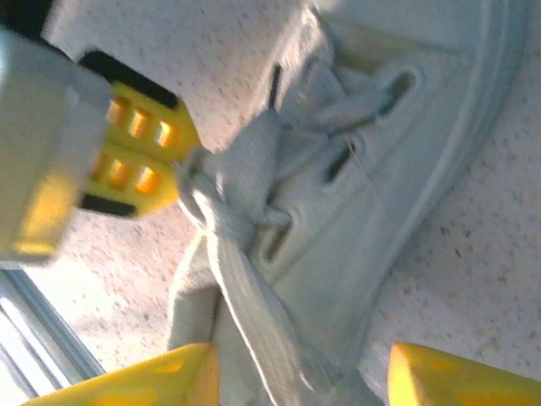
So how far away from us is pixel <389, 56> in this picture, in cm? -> 15.3
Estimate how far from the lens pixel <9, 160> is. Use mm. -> 79
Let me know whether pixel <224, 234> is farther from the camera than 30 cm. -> no
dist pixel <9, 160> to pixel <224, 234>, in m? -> 0.078
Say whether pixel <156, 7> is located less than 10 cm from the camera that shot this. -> no
